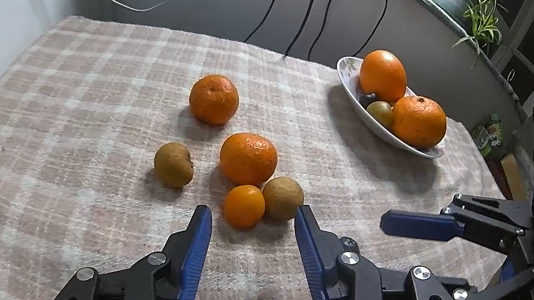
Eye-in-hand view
Operator: In this picture, how far from the camera is the beige checked cloth at (77,122)? No need to be exact. Write numbers in words.
Robot: fifteen centimetres
Operator: So how far away from us is the big mandarin at (248,158) in this picture? No need to be exact. Write numbers in words.
Robot: fifteen centimetres
Operator: 1 centimetre of clearance, enough for the brown fruit at (283,198)?
Robot: no
Operator: Compute the depth of the brown fruit at (283,198) in camera coordinates. No need to be exact. Write numbers in words.
Robot: fourteen centimetres
